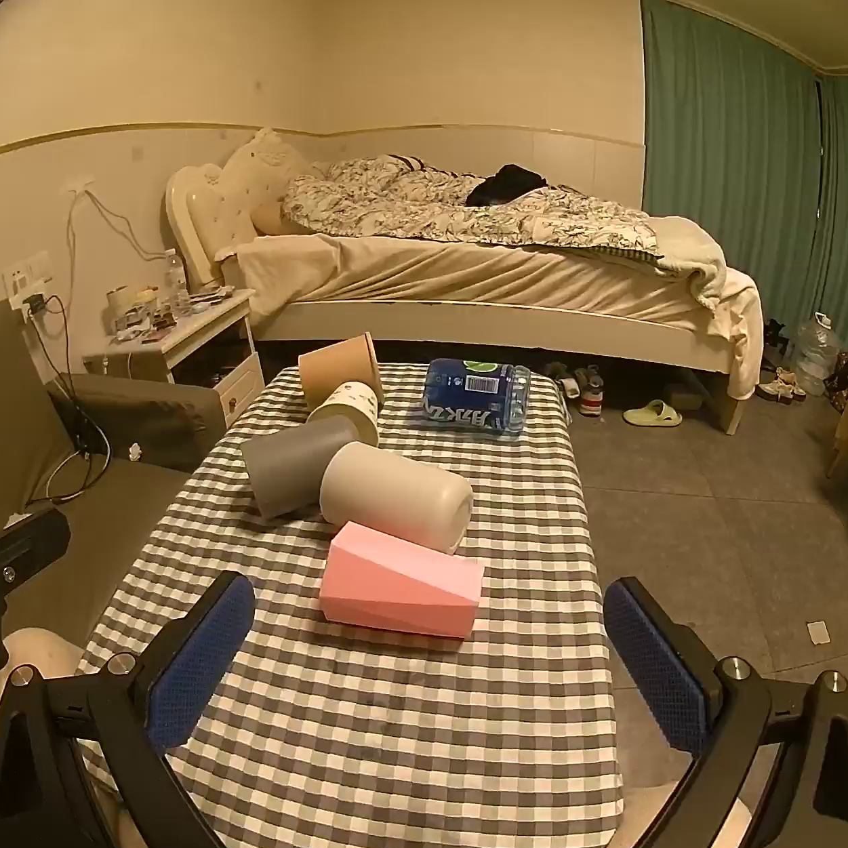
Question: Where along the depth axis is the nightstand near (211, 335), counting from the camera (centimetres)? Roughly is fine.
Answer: 109 cm

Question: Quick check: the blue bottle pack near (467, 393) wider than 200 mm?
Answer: nope

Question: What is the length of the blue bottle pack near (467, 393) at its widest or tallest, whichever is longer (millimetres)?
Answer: 110 mm

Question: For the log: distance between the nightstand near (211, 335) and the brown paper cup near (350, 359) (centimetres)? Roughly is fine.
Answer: 89 cm

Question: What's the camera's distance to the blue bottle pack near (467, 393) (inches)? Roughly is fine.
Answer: 17 in

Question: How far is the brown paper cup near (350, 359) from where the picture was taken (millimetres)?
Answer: 453 mm

